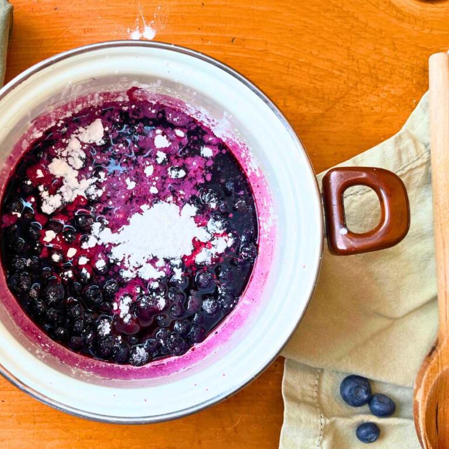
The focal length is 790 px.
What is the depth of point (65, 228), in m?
0.467
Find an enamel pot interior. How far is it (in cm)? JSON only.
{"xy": [264, 287], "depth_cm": 47.3}
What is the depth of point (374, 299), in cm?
48.3
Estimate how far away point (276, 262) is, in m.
0.471
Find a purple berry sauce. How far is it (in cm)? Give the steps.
Location: (127, 232)
Endpoints: (113, 362), (144, 100)
Apparent size = √((144 - 113)² + (362 - 100)²) = 264 px
Physical size ≈ 15.7 cm
Depth = focal length · physical size / apparent size = 790 · 15.7 / 264 = 47.0 cm
